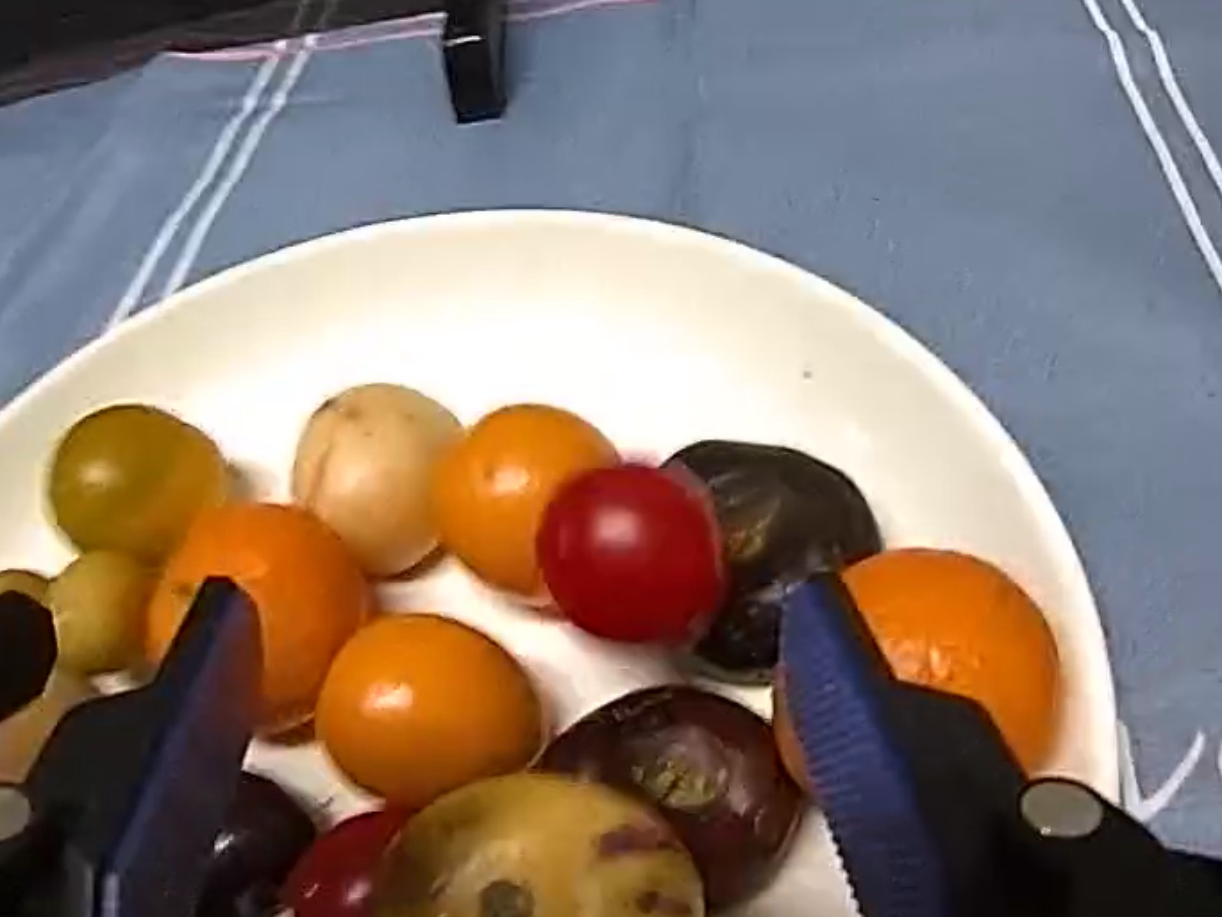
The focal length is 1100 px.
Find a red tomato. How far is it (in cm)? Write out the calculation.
Pixel: (627, 544)
Edge pixels: (538, 547), (724, 558)
Apparent span = √((724 - 538)² + (558 - 547)²) = 186 px
True span ≈ 3.1 cm
Distance = focal length × true span / apparent span = 1100 × 3.1 / 186 = 18.3 cm
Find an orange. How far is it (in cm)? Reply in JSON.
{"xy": [429, 705], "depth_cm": 17.2}
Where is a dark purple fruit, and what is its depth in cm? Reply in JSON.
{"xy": [686, 755], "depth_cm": 16.3}
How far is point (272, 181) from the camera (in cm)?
36.9
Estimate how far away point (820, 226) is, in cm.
27.8
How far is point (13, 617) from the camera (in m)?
0.145
